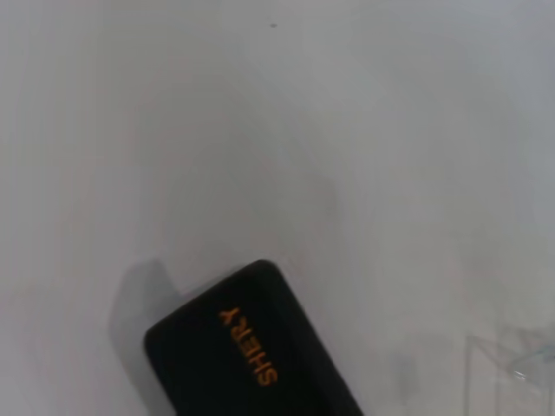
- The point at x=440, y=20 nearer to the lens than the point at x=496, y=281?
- No.
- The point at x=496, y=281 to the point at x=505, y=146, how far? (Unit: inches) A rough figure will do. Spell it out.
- Five inches.
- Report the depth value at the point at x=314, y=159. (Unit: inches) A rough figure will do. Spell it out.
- Thirteen inches.
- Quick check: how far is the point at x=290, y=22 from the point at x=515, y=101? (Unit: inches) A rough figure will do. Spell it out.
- Nine inches.
